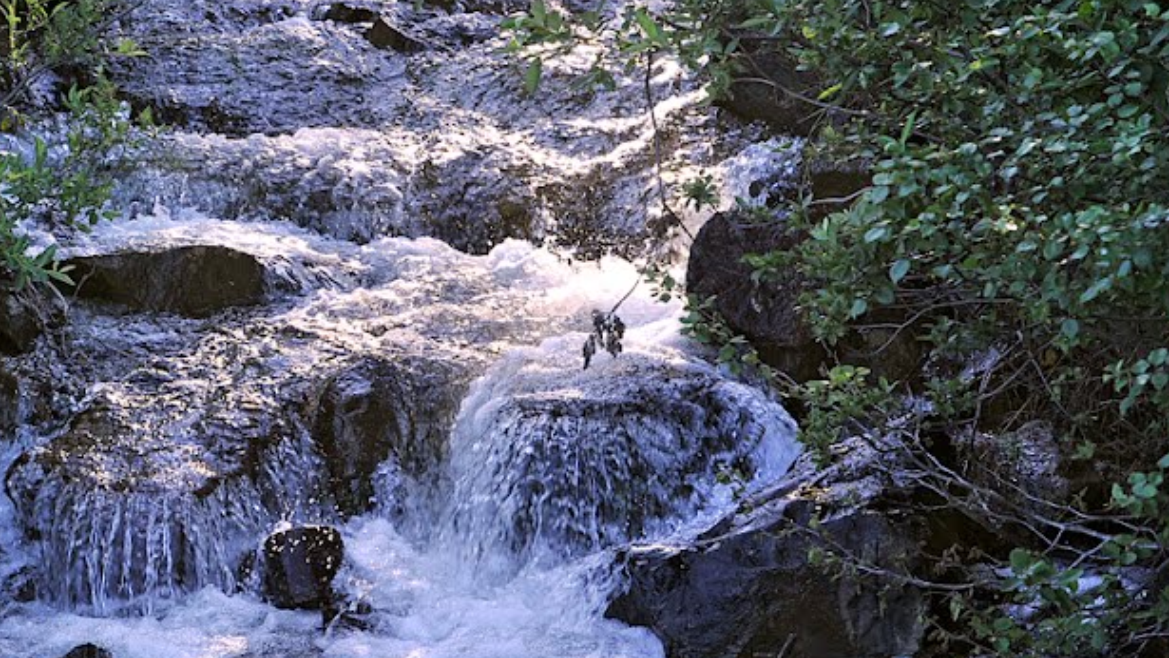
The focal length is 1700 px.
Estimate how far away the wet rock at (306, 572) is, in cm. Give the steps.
Edge pixels: (301, 526), (301, 610)
True span ≈ 30.2 cm
Span in pixels = 610 - 526 = 84 px
Distance = focal length · true span / span in pixels = 1700 · 30.2 / 84 = 611.2 cm
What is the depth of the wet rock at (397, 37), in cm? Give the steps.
Edge pixels: (370, 22), (418, 52)
True span ≈ 33.8 cm
Span in pixels = √((418 - 370)² + (52 - 22)²) = 57 px
Distance = focal length · true span / span in pixels = 1700 · 33.8 / 57 = 1008.1 cm
